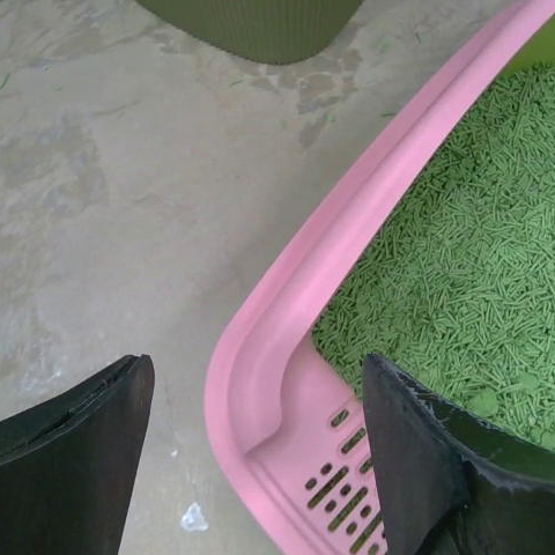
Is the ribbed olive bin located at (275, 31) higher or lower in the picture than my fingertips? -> higher
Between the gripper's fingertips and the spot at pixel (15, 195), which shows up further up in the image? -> the spot at pixel (15, 195)
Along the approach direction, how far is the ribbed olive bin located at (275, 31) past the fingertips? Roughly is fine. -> 28 cm
